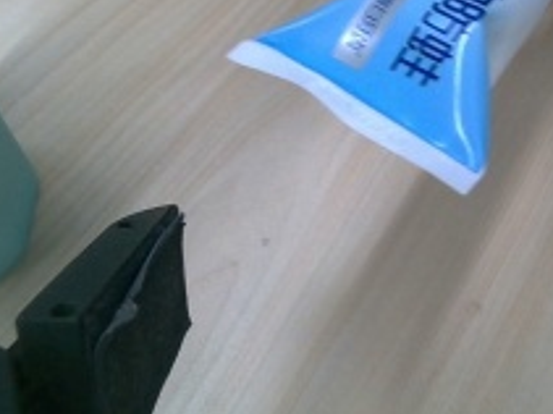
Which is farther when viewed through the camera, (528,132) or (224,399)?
(528,132)

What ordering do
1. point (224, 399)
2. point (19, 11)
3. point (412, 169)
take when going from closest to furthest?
1. point (224, 399)
2. point (412, 169)
3. point (19, 11)

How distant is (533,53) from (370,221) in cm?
12.2

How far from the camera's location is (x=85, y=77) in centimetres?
25.8

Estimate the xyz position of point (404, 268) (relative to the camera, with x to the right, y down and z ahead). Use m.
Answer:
(0.051, 0.024, 0.223)

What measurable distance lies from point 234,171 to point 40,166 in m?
0.079

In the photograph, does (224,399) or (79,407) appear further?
(224,399)

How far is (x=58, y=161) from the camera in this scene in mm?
242

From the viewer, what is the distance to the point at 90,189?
237 millimetres

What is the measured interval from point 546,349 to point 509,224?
52mm

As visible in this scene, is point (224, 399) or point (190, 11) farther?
point (190, 11)

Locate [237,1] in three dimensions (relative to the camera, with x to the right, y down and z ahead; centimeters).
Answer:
(-1.8, -9.9, 27.5)

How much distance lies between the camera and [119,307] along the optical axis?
76 mm

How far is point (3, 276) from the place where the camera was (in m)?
0.223

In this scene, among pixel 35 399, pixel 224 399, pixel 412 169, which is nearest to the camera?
pixel 35 399

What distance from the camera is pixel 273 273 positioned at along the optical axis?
222 mm

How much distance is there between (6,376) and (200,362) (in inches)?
5.87

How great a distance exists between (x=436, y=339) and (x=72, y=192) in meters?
0.155

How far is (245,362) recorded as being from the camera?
209mm

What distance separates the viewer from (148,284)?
0.275 feet

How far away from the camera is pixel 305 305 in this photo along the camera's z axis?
0.217 metres

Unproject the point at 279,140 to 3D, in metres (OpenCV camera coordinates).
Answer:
(0.002, -0.029, 0.246)
